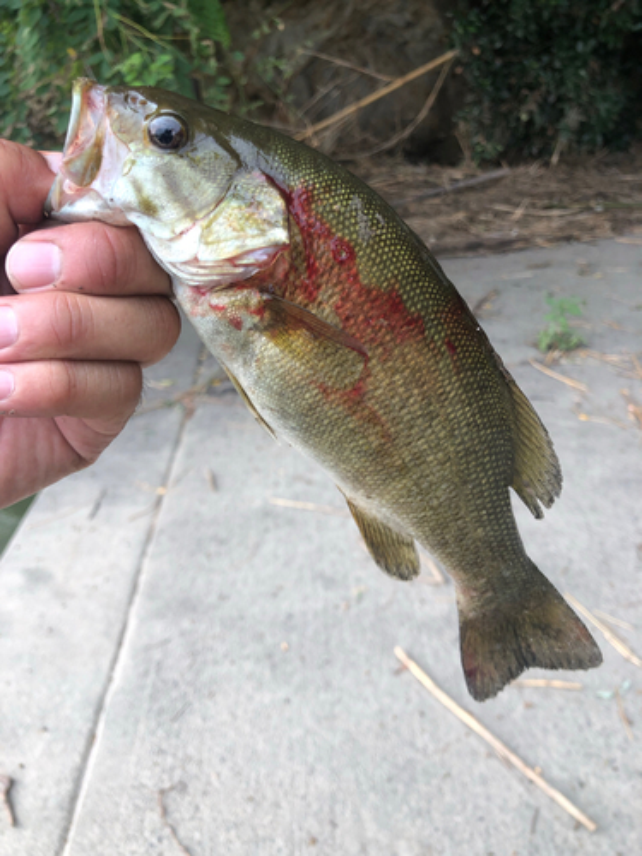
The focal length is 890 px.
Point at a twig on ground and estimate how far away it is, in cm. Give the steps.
Pixel: (493, 742)
Edge pixels: (394, 651), (594, 829)
Size in pixels = √((594 − 394)² + (829 − 651)²) = 268 px
Real size ≈ 18.0 cm
Depth = focal length × real size ÷ size in pixels = 890 × 18.0 ÷ 268 = 59.8 cm
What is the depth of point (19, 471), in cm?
46.8
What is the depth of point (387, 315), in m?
0.365
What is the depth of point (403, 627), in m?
0.707
